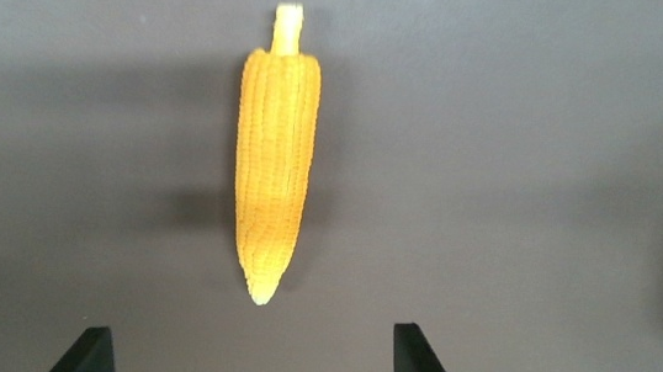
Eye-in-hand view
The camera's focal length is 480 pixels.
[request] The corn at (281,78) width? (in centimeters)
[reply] ~4.9 centimeters
